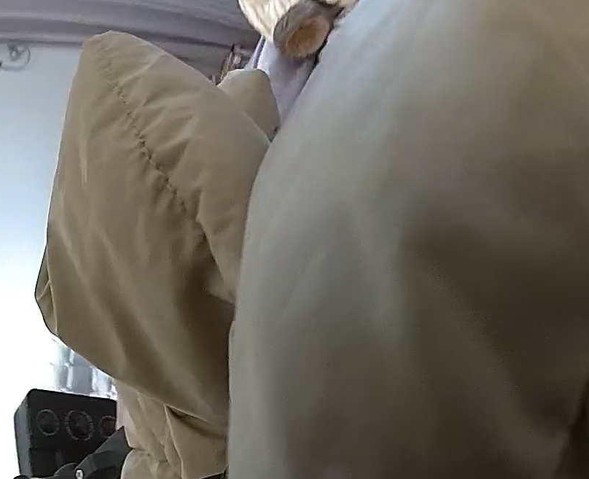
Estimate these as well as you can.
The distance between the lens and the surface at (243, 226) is 11 cm.
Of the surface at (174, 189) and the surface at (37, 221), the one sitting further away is the surface at (37, 221).
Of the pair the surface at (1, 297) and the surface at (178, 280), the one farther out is the surface at (1, 297).
